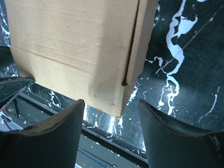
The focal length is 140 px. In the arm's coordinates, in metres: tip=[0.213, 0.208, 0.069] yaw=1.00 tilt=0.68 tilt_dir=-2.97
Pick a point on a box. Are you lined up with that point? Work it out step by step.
Box: at (77, 45)
Where the gripper would land if it went straight down: (111, 103)
Error right in the image ≈ -0.036 m
Error up in the image ≈ 0.060 m
Image right, in the arm's axes = (cos(yaw), sin(yaw)) = (cos(1.00), sin(1.00)) = (0.540, 0.841)
Image up, in the arm's axes = (-sin(yaw), cos(yaw)) = (-0.841, 0.540)
Move = error right × image right + error up × image up = -0.036 × (0.540, 0.841) + 0.060 × (-0.841, 0.540) = (-0.070, 0.002) m
Goal = tip + move = (0.213, 0.208) + (-0.070, 0.002) = (0.143, 0.210) m
Distance to move = √((-0.070)² + 0.002²) = 0.070 m
Lined up (within 0.02 m)? 0.070 ≥ 0.02, so no
